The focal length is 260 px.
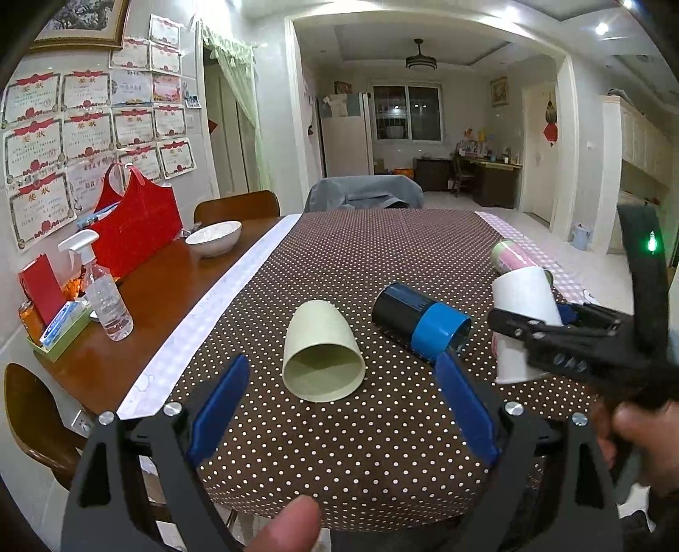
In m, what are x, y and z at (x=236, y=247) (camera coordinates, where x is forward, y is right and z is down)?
(0.676, -0.287, -0.103)

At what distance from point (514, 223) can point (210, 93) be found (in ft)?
12.253

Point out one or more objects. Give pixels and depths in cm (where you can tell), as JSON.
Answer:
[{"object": "pale green cup", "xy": [322, 353], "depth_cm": 29.3}, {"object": "white bowl", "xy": [213, 237]}]

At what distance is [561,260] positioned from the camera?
6.238 ft

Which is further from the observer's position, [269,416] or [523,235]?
[523,235]

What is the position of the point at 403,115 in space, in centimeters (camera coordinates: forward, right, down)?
(409.3, 118.7, -319.4)

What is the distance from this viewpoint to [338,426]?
0.222 metres

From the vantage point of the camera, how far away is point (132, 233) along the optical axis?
0.633 meters

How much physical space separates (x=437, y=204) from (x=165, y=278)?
3.702m

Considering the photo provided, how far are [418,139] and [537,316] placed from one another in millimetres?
5163

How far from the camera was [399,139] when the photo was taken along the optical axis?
433.7 cm

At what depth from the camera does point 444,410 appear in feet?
0.740

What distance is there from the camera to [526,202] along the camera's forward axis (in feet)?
10.429

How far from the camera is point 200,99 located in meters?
1.116

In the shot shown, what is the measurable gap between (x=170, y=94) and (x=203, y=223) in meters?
0.773

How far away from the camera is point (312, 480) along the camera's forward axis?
0.572 ft

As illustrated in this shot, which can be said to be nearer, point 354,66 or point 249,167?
point 249,167

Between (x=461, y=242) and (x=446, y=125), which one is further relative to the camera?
(x=446, y=125)
